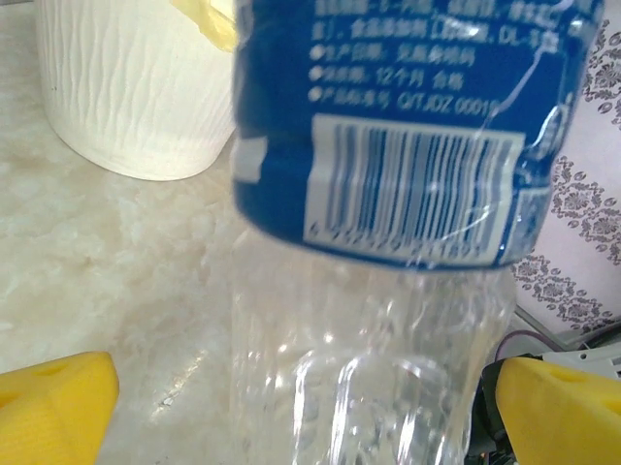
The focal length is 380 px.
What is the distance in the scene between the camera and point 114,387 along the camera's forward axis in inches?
3.71

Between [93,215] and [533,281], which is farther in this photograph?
[533,281]

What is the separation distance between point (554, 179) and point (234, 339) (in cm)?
50.6

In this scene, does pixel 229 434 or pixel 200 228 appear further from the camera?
pixel 200 228

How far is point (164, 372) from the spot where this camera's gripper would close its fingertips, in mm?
297

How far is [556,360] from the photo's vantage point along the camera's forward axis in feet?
1.201

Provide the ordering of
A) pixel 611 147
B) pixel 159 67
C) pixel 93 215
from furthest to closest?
1. pixel 611 147
2. pixel 93 215
3. pixel 159 67

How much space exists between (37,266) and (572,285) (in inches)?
29.76

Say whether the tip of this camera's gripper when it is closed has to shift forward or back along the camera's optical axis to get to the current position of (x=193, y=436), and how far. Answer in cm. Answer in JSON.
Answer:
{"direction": "forward", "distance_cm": 23.4}

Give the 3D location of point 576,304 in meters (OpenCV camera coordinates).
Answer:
(0.472, 0.120, 0.653)

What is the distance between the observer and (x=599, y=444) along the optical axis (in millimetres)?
65

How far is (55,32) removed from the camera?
1.089 ft

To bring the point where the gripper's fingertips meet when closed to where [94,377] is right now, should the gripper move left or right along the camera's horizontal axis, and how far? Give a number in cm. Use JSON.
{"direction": "left", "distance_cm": 4.8}

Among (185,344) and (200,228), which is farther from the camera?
(200,228)

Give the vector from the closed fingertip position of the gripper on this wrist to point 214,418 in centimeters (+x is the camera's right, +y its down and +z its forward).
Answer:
(-8.2, 13.2, 25.1)

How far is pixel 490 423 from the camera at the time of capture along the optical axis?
0.385m

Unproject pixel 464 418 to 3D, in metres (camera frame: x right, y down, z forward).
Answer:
(0.184, 0.211, 0.434)

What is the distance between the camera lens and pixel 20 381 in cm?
7.5

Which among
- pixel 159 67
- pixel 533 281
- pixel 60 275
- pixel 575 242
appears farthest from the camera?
pixel 533 281

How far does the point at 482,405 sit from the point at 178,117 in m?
0.440

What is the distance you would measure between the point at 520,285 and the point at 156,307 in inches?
24.05

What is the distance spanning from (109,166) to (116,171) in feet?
0.034

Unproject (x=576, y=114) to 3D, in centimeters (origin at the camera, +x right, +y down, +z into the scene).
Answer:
(36.1, -16.0, 50.0)

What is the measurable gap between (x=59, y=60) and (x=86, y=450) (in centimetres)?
38.5

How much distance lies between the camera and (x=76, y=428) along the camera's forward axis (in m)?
0.079

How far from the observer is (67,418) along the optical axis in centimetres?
7.6

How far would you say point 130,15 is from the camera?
292 millimetres
